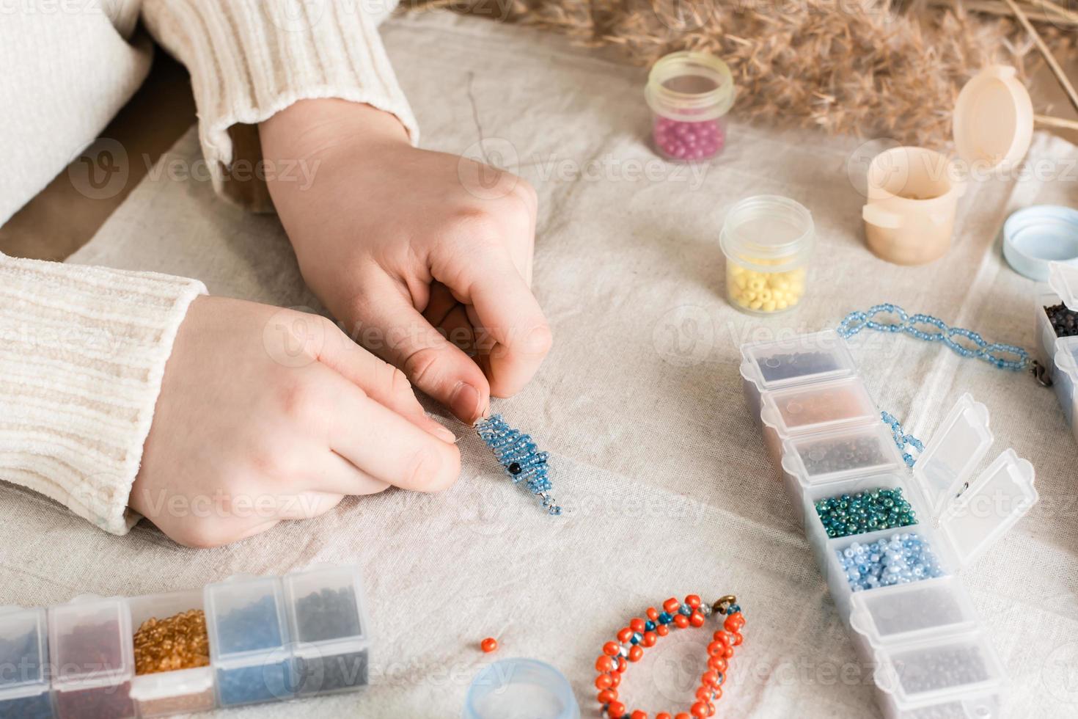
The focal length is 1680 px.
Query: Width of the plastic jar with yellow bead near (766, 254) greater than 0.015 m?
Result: Yes
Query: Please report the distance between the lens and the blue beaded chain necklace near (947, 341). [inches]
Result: 24.1 in
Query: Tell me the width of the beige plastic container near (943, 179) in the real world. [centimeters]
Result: 2.9 cm
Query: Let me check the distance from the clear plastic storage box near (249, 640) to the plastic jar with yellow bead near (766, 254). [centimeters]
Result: 23.7 cm
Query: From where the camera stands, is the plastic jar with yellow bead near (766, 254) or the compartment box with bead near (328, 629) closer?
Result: The compartment box with bead
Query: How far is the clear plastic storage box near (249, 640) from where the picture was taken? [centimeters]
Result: 50.9 cm
